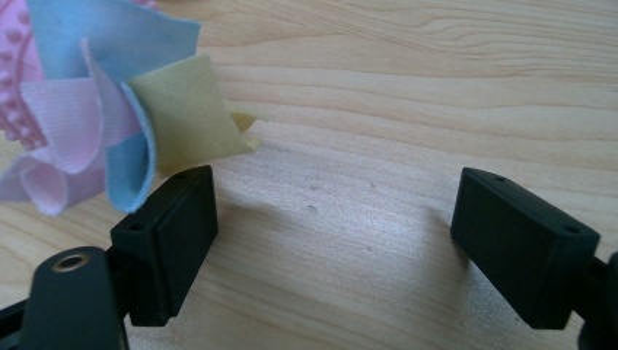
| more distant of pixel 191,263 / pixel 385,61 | pixel 385,61 |
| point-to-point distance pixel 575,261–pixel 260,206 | 81 millimetres |
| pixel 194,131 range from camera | 65 millimetres |
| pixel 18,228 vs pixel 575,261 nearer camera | pixel 575,261 |
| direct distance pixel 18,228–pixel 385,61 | 148 millimetres |
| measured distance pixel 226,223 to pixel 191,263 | 29 millimetres |
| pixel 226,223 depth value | 103 millimetres |
